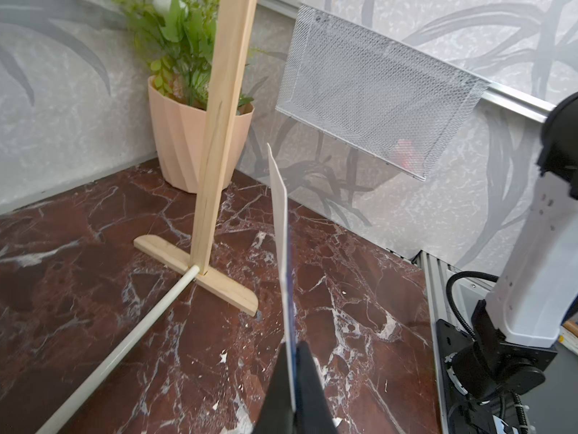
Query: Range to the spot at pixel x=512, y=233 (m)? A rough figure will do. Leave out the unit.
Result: 0.56
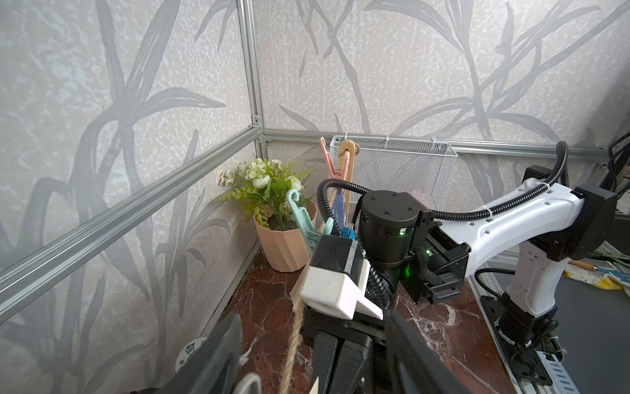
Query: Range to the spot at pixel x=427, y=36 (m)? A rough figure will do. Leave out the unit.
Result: 0.58
